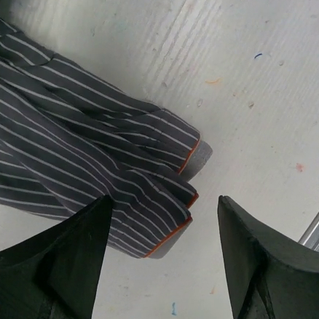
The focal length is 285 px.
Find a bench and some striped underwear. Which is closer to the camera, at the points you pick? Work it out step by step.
Bench: pixel (271, 81), depth ≈ 18.5 cm
Striped underwear: pixel (53, 140), depth ≈ 14.6 cm
Depths: 14.6 < 18.5
Closer to the camera: striped underwear
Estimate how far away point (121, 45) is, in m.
0.15
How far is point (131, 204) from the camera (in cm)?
16.3
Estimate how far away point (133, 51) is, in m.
0.15
